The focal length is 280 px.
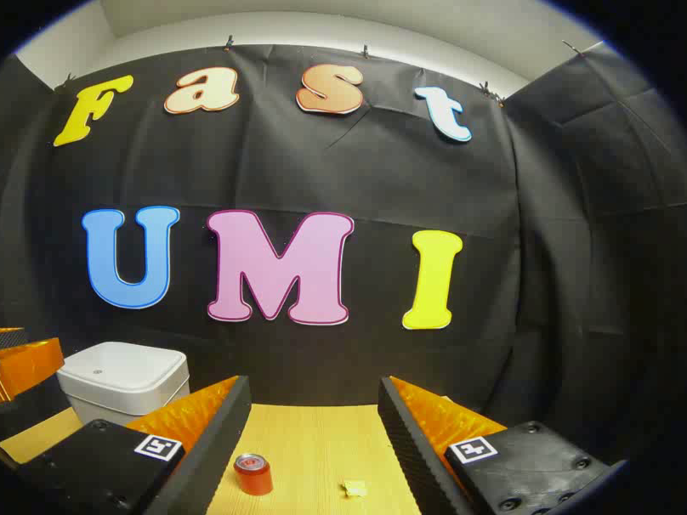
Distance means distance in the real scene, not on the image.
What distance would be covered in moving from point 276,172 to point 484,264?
0.698 m

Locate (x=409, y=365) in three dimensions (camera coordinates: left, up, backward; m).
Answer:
(-0.212, -0.371, -0.755)

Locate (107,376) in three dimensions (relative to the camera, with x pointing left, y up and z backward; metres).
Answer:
(0.356, -0.207, -0.256)

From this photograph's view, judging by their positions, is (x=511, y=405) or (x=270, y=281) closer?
(x=270, y=281)

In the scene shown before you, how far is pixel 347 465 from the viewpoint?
1.487ft

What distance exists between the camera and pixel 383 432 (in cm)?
60.1

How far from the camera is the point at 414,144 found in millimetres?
751

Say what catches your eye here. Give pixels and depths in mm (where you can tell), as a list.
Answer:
- can (253, 473): 299 mm
- bin (125, 379): 270 mm
- light wooden table (312, 434): 573 mm
- small yellowish crumpled paper (354, 488)

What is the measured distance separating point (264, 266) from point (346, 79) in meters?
0.724

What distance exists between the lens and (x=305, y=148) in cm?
66.9

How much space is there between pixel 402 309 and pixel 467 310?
241 millimetres

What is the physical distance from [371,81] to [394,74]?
0.395ft

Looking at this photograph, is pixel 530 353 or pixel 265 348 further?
pixel 530 353

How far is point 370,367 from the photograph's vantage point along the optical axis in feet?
2.389

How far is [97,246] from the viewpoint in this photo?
0.516 m

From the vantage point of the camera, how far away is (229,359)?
2.117 feet

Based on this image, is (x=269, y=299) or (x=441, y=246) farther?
(x=441, y=246)

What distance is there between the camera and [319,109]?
0.683 metres
